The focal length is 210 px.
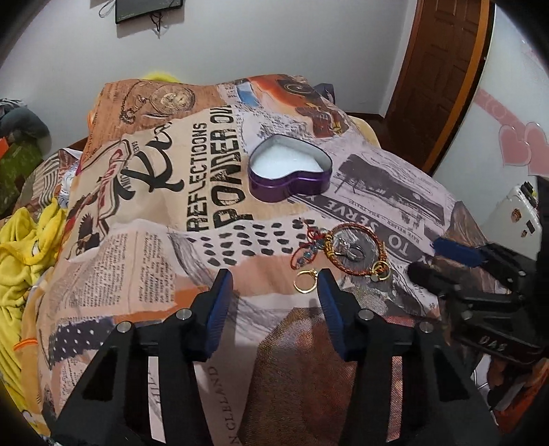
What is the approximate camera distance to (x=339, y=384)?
10.7 cm

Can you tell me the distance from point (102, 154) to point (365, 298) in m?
0.555

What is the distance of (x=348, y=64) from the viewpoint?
1330 mm

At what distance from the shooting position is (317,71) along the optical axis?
132.1 centimetres

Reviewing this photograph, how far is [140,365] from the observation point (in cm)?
5.2

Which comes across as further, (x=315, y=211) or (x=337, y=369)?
(x=315, y=211)

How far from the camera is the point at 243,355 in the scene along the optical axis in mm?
108

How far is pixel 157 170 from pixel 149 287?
17.4 cm

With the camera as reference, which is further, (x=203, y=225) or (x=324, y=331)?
(x=203, y=225)

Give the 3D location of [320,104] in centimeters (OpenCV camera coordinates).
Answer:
(14.5, -37.0, 58.3)

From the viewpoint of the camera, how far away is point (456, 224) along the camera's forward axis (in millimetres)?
221

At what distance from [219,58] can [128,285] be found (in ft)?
4.679

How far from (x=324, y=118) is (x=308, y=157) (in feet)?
0.756

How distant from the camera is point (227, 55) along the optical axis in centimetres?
101.5

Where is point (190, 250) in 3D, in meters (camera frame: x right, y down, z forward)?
(-0.075, 0.026, 0.175)

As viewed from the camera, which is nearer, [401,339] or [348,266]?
[401,339]

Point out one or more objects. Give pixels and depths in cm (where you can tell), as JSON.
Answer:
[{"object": "gold ring", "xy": [304, 282]}, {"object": "printed blanket", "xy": [144, 191], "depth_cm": 21.2}, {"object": "tangled red-and-gold jewelry", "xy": [343, 254], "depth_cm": 19.3}]

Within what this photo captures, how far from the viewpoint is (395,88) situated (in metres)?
1.547
